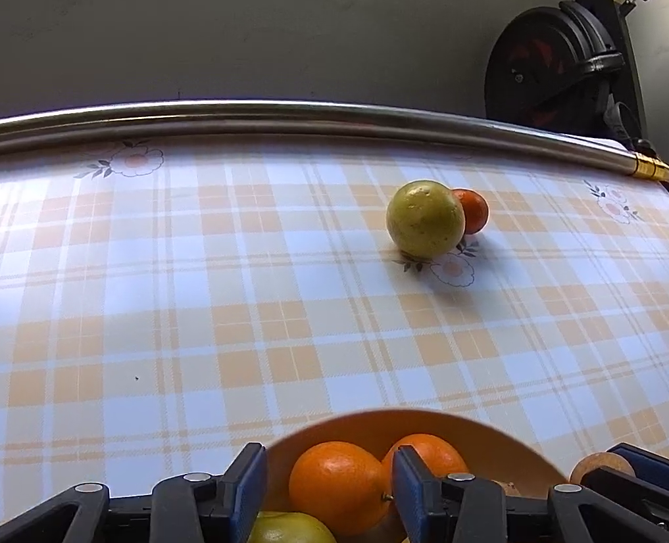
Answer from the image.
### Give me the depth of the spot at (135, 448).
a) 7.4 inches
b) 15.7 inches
a) 7.4 inches

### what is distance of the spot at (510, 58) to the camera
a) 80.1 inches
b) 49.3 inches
b) 49.3 inches

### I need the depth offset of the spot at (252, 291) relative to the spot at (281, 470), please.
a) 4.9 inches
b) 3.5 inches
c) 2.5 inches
b) 3.5 inches

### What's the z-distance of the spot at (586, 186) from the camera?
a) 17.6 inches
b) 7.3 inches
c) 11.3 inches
a) 17.6 inches

